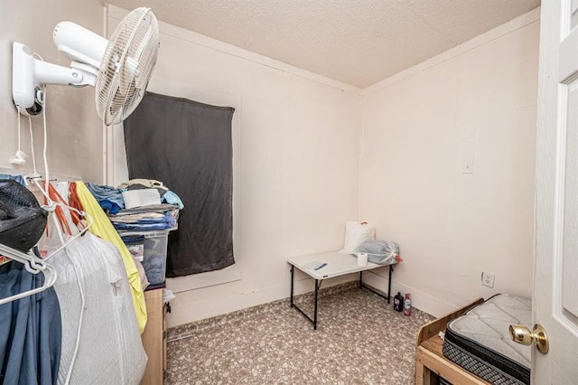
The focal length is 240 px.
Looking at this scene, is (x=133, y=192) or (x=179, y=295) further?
(x=179, y=295)

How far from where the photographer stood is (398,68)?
2.44 m

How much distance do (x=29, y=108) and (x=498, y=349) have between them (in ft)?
7.36

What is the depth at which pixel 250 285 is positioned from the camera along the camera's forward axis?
7.48 ft

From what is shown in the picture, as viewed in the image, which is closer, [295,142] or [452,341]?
[452,341]

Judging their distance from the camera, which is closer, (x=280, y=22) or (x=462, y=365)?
(x=462, y=365)

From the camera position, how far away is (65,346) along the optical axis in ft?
1.99

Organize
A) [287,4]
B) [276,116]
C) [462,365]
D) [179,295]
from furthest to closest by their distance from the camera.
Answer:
1. [276,116]
2. [179,295]
3. [287,4]
4. [462,365]

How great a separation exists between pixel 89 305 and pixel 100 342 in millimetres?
118

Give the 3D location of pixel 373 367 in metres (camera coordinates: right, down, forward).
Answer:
(0.57, 1.18, 1.61)

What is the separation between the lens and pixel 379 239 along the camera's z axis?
272 centimetres

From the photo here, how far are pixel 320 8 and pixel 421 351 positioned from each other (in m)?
2.27

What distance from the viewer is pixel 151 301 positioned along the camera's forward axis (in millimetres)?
1203

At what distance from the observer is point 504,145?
5.91 feet

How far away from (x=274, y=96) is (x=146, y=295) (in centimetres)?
196

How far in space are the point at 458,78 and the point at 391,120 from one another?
679 millimetres

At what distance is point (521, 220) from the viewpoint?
1714 millimetres

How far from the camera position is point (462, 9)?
65.2 inches

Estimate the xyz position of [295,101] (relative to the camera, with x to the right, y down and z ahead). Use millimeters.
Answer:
(71, -948, 2475)

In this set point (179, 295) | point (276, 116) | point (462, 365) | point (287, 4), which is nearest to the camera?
point (462, 365)

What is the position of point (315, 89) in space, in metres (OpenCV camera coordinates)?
(0.29, -1.13, 2.60)

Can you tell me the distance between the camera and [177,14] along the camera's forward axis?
176cm

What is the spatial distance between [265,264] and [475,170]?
2.03 meters
